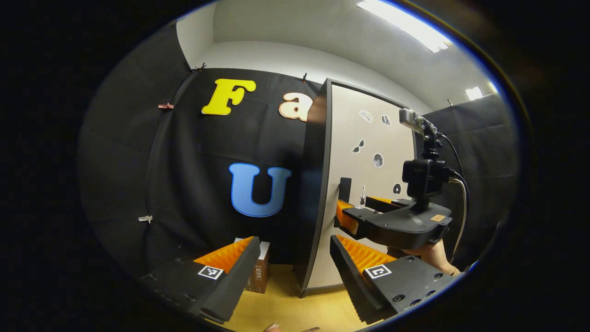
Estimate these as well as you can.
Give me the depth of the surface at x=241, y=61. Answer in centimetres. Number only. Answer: 82.2
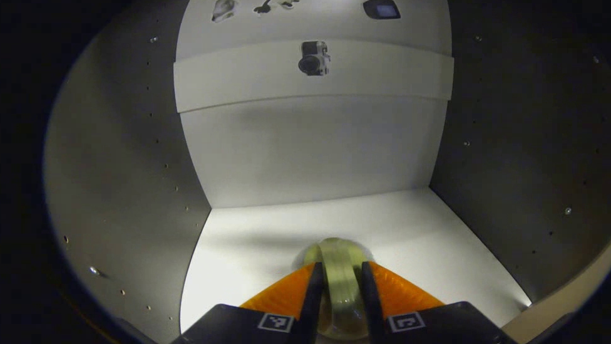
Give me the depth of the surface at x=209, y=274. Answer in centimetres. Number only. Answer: 17.7
